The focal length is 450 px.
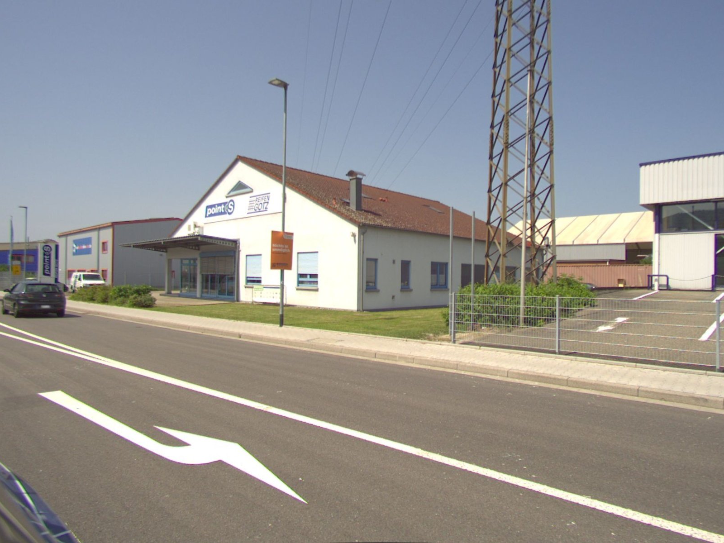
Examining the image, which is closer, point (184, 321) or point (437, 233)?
point (184, 321)

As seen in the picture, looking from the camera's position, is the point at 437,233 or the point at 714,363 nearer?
the point at 714,363

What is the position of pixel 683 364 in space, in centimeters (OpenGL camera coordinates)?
(565, -158, -767)

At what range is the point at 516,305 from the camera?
41.2 feet

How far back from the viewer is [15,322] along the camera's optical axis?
16.9 metres

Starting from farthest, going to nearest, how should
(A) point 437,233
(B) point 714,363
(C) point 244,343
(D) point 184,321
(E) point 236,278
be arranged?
(E) point 236,278 → (A) point 437,233 → (D) point 184,321 → (C) point 244,343 → (B) point 714,363

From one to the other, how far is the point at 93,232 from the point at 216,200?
35052 mm

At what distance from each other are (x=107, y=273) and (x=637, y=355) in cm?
5552

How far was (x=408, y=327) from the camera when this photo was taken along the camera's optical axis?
48.4 ft

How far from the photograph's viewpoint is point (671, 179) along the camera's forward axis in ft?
72.4

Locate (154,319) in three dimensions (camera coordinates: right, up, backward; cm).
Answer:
(-817, -182, -1820)

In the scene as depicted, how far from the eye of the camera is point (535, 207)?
2049 cm

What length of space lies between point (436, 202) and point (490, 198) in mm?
23215

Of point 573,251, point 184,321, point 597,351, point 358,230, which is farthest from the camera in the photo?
point 573,251

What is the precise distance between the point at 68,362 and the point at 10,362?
2.92ft

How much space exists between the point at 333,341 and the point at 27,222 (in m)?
42.4

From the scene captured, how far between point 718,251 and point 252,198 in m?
24.7

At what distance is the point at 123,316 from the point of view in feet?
63.8

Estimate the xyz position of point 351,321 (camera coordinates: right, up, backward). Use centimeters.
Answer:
(-37, -177, -1644)

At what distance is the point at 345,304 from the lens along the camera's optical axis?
2121 cm

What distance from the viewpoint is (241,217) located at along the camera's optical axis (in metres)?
27.8

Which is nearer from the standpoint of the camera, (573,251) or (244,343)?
(244,343)

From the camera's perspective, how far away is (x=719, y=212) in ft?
79.5
